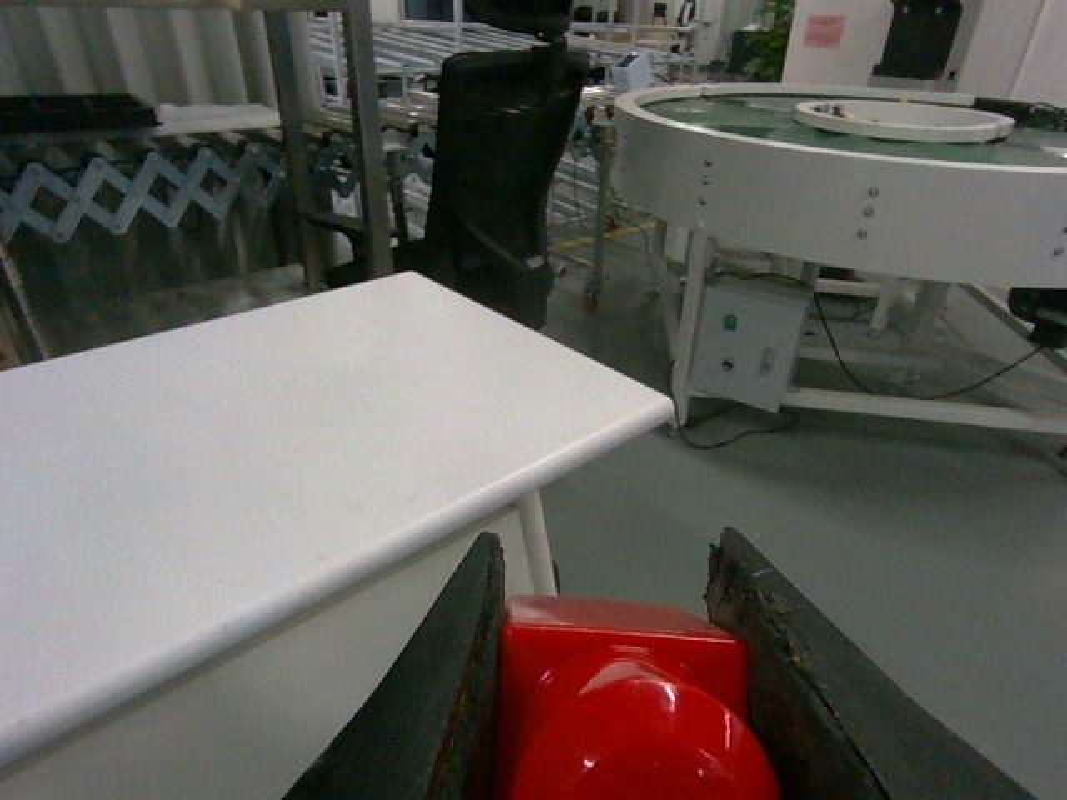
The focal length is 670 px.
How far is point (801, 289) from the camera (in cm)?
171.3
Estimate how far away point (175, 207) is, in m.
1.59
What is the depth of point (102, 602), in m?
0.43
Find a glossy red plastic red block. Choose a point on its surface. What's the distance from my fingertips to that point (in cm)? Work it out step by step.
Where the fingertips would meet: at (602, 568), depth ≈ 10.1 cm
Glossy red plastic red block: at (626, 702), depth ≈ 6.9 cm
Forward = object depth − fingertip depth = 6.9 − 10.1 = -3.2 cm
Right of the fingertips ≈ 0.0 cm
Down from the fingertips ≈ 0.7 cm
Straight-line distance = √(forward² + right² + down²) = √((-3.2)² + 0.0² + 0.7²) = 3.3 cm
